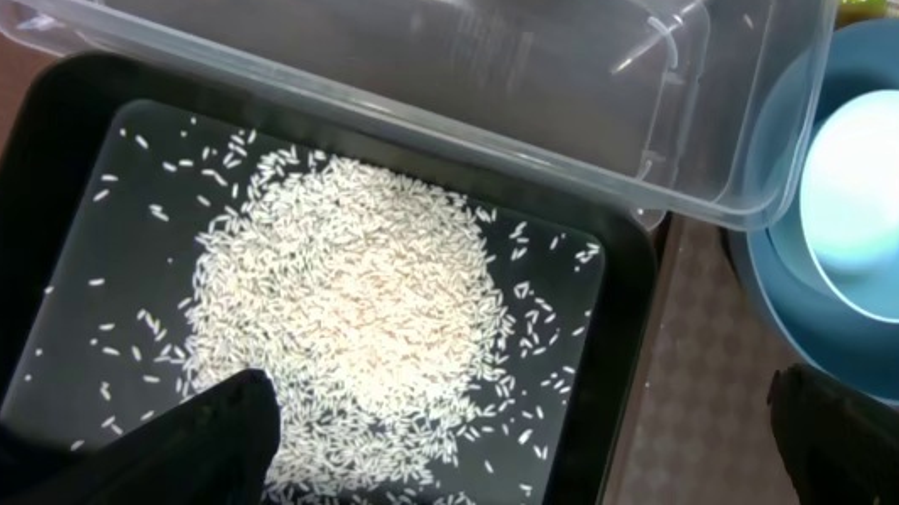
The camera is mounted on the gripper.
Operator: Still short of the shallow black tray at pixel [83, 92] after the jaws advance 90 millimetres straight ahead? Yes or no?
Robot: yes
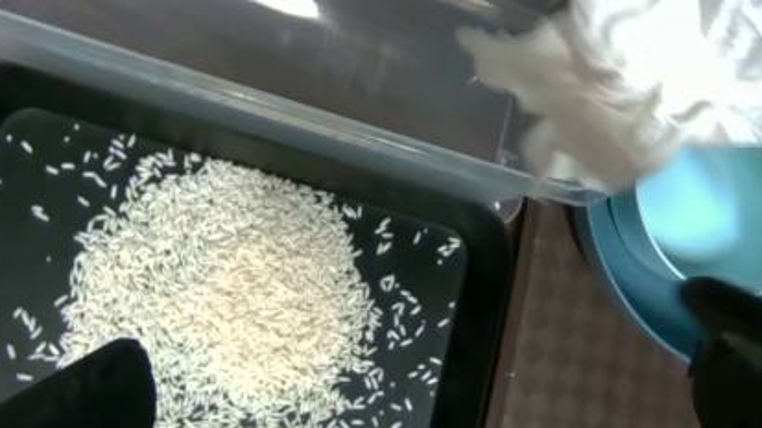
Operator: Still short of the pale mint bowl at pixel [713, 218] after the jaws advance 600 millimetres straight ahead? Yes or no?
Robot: no
